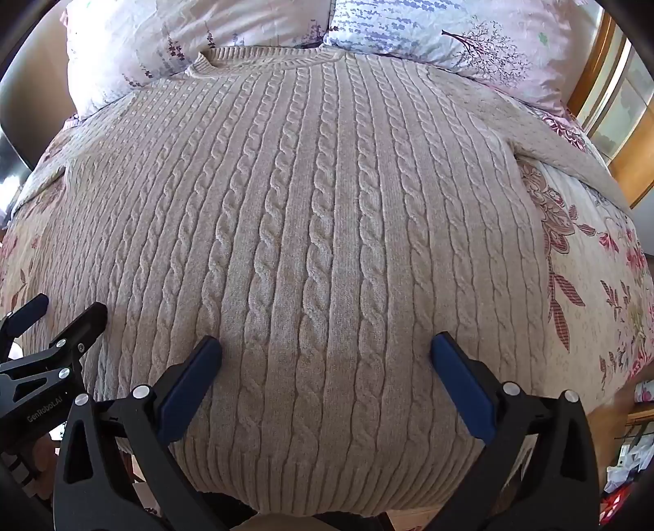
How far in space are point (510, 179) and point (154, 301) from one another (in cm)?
24.9

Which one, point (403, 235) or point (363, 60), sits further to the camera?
point (363, 60)

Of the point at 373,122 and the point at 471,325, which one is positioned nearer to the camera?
the point at 471,325

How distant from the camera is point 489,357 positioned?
0.099 metres

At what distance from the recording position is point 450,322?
4.27 inches

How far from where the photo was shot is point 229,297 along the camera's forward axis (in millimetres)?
115

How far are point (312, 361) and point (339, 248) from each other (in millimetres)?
56

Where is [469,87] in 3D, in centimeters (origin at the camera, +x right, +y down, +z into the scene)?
(17.8, -22.1, 21.6)

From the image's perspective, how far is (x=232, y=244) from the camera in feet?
0.415

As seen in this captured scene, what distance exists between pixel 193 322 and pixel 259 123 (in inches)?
6.12

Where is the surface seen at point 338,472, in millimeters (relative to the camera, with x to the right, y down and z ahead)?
(5, 89, 81)

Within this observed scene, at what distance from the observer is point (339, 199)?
5.41 inches

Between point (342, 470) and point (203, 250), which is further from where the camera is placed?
point (203, 250)

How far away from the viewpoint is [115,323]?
10.6 cm

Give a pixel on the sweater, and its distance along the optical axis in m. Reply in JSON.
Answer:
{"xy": [327, 204], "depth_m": 0.137}

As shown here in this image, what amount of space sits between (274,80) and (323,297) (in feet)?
0.782

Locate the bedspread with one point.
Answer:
(592, 286)

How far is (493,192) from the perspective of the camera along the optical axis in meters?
0.141

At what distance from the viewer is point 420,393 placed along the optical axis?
3.76 inches
